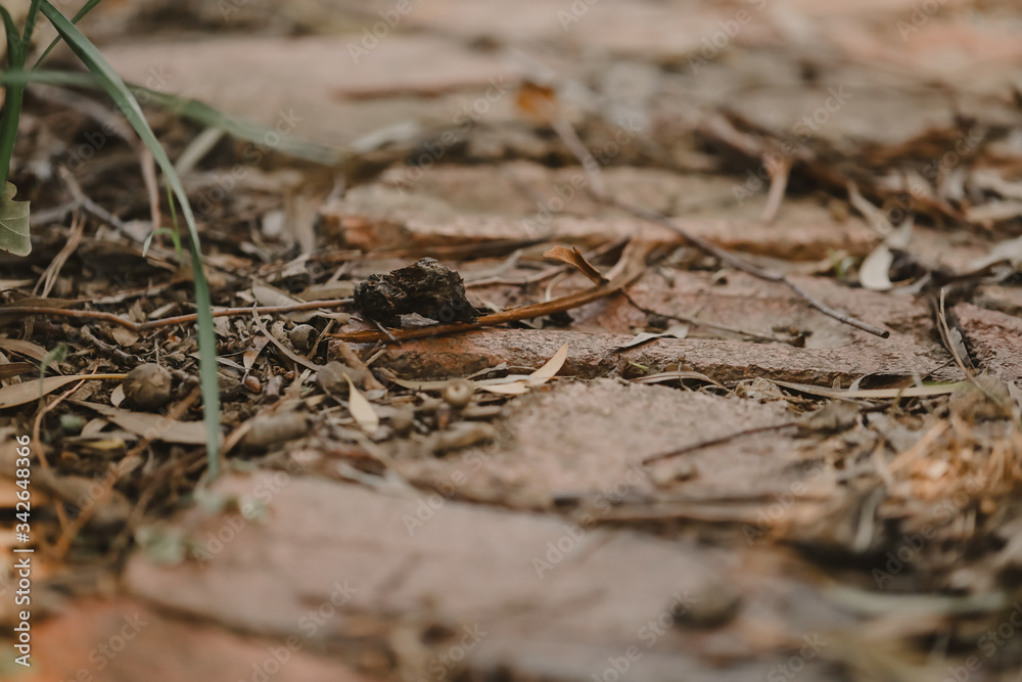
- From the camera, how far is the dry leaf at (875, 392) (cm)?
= 22.2
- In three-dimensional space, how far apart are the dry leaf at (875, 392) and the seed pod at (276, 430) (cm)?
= 15.9
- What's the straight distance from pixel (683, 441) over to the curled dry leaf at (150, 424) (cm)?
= 13.6
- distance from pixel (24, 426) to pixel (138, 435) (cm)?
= 2.9
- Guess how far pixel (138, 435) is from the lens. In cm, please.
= 20.6
